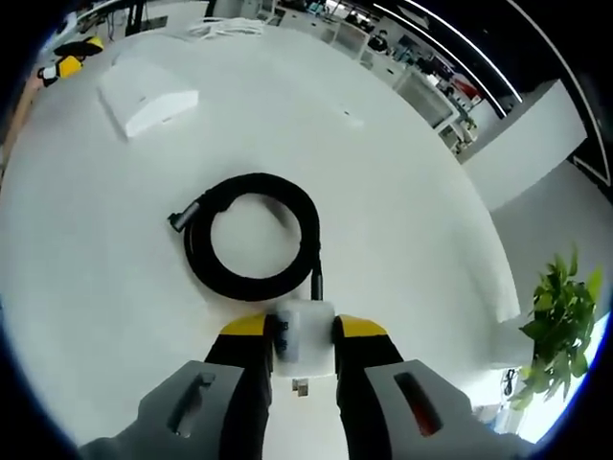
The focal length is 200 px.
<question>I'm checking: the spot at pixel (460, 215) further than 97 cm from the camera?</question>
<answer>No</answer>
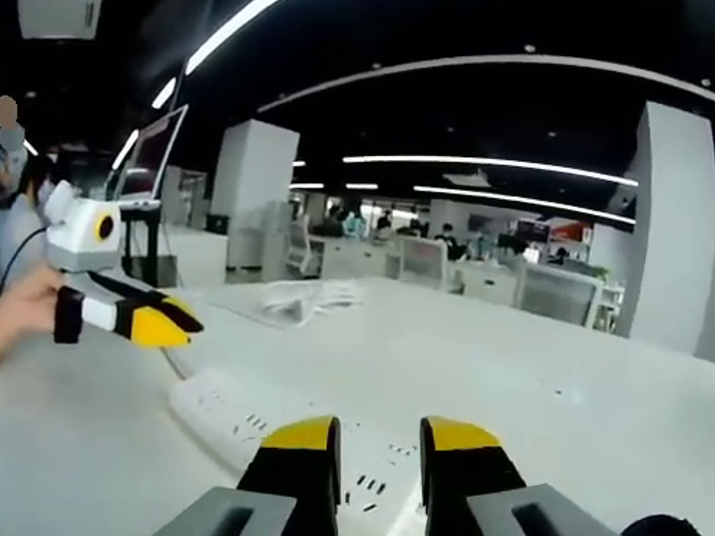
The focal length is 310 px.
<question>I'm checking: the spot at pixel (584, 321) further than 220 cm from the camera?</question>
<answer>No</answer>
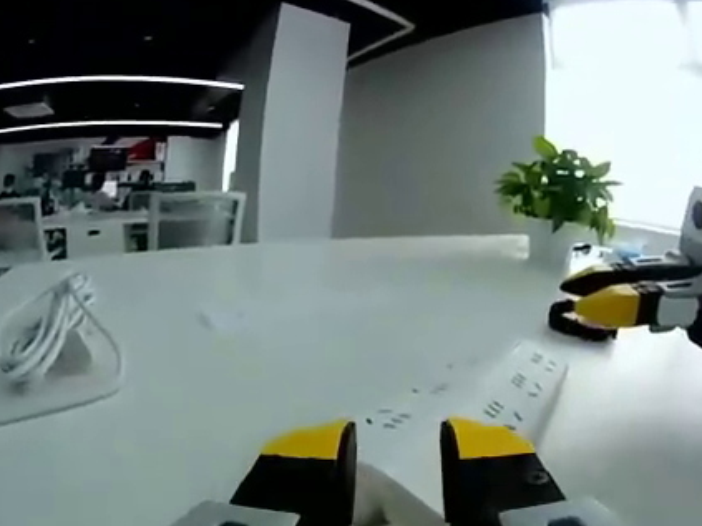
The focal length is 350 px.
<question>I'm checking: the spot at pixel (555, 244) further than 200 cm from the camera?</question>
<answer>No</answer>
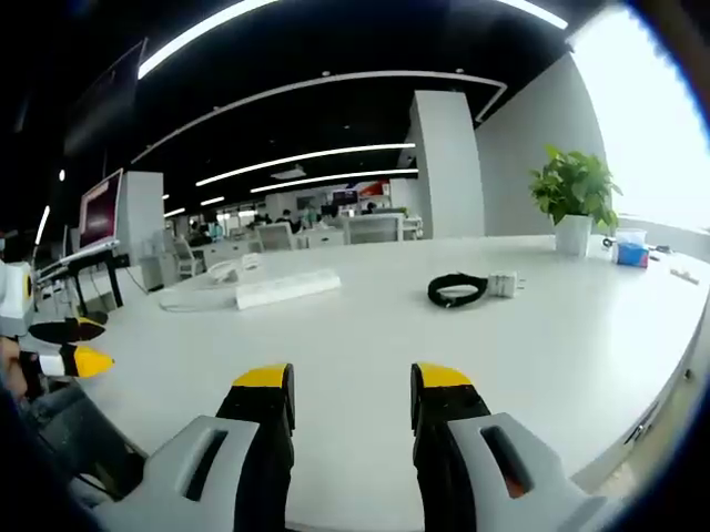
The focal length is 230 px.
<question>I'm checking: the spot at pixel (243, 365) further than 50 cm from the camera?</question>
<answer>No</answer>
